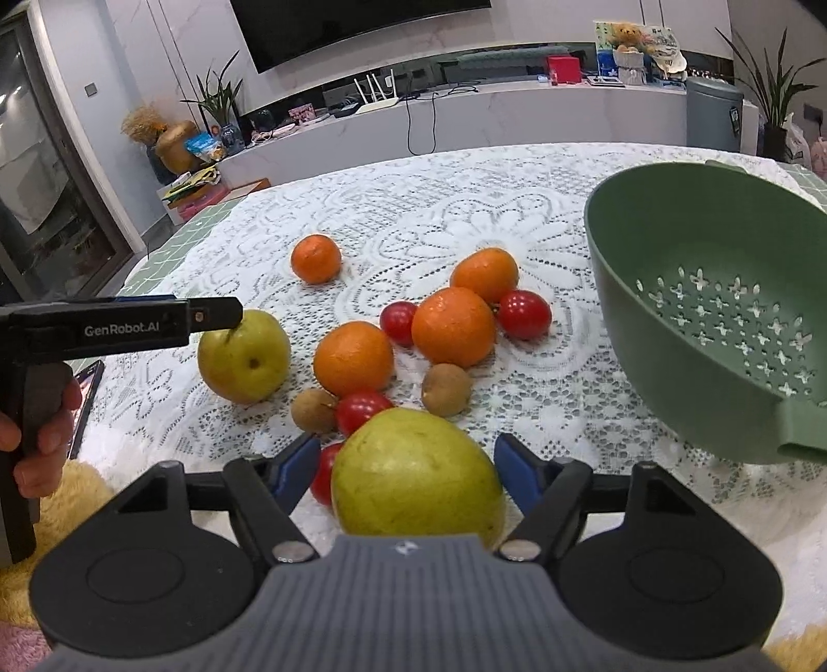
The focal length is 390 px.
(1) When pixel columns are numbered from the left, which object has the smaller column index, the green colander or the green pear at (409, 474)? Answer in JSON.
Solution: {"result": "the green pear"}
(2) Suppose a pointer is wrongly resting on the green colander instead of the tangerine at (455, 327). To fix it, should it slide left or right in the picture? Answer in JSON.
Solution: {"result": "left"}
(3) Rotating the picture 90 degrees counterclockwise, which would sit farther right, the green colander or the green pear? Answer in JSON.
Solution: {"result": "the green pear"}
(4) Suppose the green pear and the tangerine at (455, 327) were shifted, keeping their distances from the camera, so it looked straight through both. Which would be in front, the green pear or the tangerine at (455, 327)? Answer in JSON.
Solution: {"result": "the green pear"}
